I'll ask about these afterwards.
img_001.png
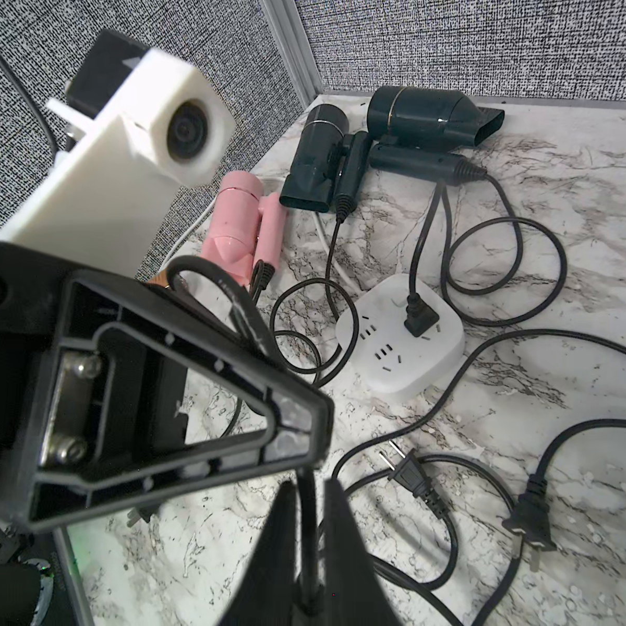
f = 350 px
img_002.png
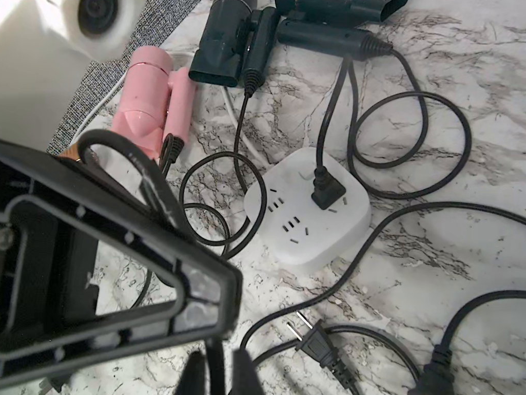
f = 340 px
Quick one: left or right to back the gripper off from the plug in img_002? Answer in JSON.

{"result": "left"}

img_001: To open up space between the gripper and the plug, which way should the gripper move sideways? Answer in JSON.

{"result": "left"}

